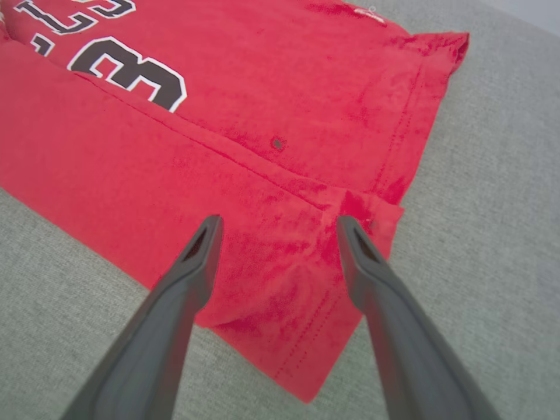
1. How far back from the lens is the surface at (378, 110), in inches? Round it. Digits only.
7
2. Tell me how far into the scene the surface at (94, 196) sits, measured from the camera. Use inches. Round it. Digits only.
6
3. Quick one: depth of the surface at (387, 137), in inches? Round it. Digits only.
7
